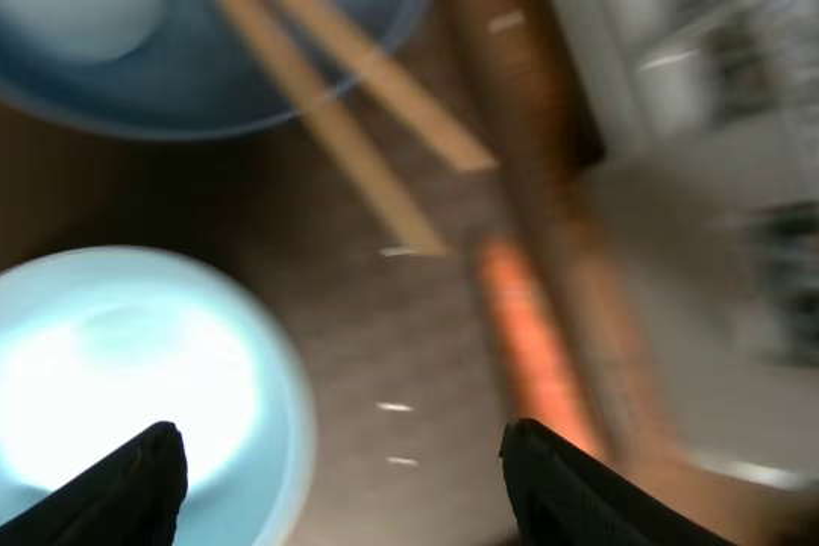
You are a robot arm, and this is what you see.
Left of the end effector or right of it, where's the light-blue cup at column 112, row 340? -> Easy: left.
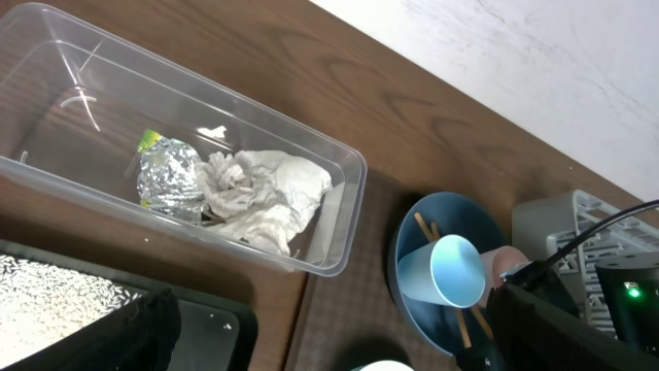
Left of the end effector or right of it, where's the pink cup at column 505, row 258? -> Easy: right.
